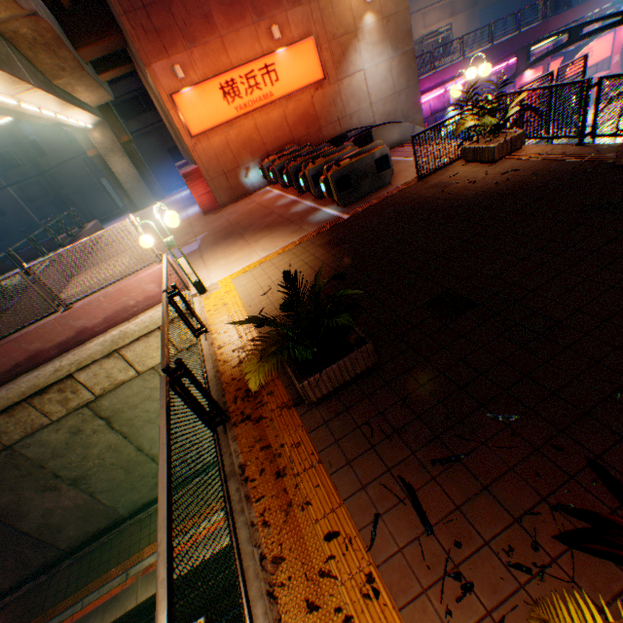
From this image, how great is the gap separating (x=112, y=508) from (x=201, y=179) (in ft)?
44.1

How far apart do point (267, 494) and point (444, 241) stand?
5.13 metres

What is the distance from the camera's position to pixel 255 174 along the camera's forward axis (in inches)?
598

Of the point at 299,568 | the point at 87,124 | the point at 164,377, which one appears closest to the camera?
the point at 299,568

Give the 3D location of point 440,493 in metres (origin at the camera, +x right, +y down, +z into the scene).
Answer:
(1.13, 1.59, 2.73)

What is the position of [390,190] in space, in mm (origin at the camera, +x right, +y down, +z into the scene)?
(2312, -3532, 9078)

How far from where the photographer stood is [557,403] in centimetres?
297

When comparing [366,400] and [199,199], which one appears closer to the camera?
[366,400]

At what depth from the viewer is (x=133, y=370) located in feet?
27.9

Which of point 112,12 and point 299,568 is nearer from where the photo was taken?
point 299,568

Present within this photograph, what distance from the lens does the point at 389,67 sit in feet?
50.8

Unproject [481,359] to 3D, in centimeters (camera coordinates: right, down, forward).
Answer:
(198, 56, 363)

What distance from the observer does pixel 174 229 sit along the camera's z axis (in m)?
15.3

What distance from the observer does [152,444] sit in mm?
9805

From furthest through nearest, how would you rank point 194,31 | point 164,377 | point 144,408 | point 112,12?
1. point 112,12
2. point 194,31
3. point 144,408
4. point 164,377

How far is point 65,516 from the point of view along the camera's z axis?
9.71 metres

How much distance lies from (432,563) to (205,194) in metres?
15.8

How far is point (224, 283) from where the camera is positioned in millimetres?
7922

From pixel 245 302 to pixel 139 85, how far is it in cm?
3593

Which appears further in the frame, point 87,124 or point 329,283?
point 87,124

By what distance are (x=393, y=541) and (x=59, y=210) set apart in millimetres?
44032

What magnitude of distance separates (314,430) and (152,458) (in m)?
8.89

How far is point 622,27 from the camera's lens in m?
24.8
